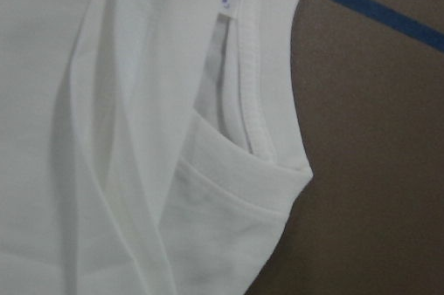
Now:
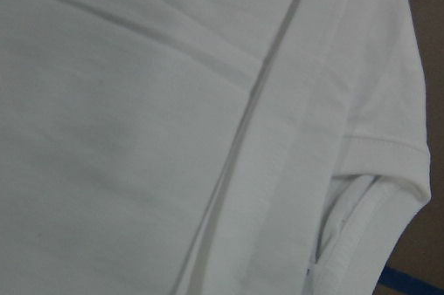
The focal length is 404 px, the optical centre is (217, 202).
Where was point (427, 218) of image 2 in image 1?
out of view
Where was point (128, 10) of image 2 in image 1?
out of view
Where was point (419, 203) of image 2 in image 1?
out of view
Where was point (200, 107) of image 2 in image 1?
out of view
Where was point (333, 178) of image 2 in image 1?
out of view
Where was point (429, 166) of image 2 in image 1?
out of view
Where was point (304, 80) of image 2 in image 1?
out of view
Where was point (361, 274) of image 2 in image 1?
out of view
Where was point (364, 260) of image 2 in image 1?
out of view
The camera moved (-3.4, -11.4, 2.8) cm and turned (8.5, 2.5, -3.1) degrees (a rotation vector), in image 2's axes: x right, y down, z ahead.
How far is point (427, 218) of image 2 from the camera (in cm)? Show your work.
In image 1: out of view, so can't triangulate
Depth ≈ 21.0 cm
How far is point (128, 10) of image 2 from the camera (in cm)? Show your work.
In image 1: out of view, so can't triangulate
Depth ≈ 18.0 cm
